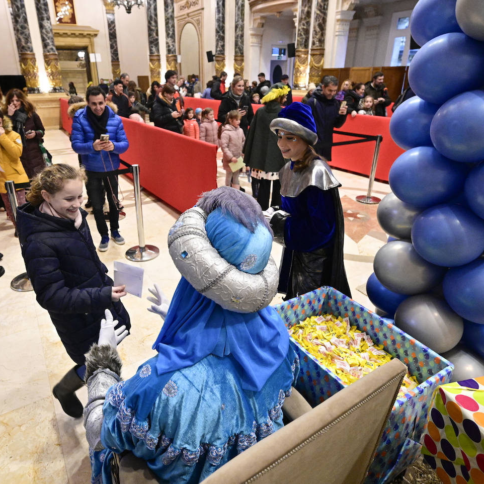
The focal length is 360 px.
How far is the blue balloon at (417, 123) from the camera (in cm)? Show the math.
Opposite edges: (414, 96), (414, 147)
True size ≈ 27.6 cm
Size in pixels = 147 − 96 = 51 px
Depth = focal length × true size ÷ size in pixels = 360 × 27.6 ÷ 51 = 194.8 cm
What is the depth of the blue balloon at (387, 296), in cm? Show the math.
Opposite edges: (366, 282), (399, 305)
True size ≈ 25.7 cm
Size in pixels = √((399 − 366)² + (305 − 282)²) = 40 px
Depth = focal length × true size ÷ size in pixels = 360 × 25.7 ÷ 40 = 231.3 cm
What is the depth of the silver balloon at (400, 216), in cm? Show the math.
Opposite edges: (378, 204), (411, 230)
True size ≈ 24.5 cm
Size in pixels = √((411 − 378)² + (230 − 204)²) = 42 px
Depth = focal length × true size ÷ size in pixels = 360 × 24.5 ÷ 42 = 210.0 cm
